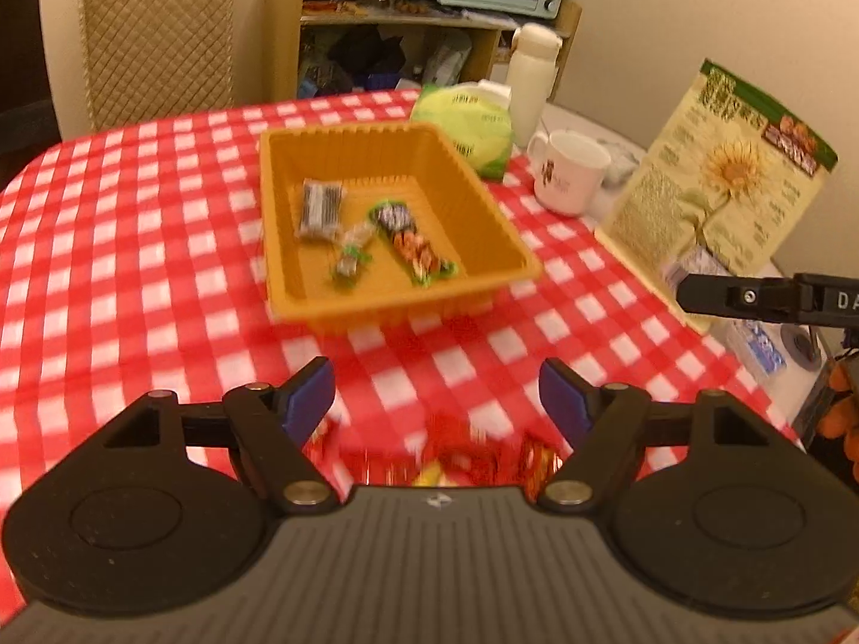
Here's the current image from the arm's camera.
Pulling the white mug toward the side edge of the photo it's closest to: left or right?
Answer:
Right
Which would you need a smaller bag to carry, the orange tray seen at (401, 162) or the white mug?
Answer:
The white mug
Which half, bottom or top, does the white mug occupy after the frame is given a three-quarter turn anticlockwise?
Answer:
Bottom
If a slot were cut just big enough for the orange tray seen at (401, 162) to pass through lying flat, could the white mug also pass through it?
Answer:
Yes
